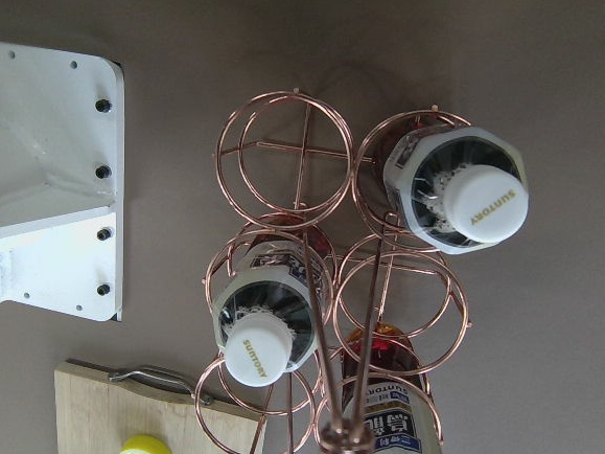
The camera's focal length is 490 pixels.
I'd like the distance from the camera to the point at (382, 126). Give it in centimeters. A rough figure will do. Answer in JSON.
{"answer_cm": 39}
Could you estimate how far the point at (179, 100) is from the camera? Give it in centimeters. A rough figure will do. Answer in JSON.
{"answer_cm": 41}
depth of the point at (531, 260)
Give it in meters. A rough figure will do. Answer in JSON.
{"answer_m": 0.40}
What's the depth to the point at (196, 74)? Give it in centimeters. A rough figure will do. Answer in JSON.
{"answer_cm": 40}
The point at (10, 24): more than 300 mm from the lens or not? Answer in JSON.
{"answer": true}
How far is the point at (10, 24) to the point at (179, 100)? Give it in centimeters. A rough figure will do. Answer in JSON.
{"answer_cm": 16}
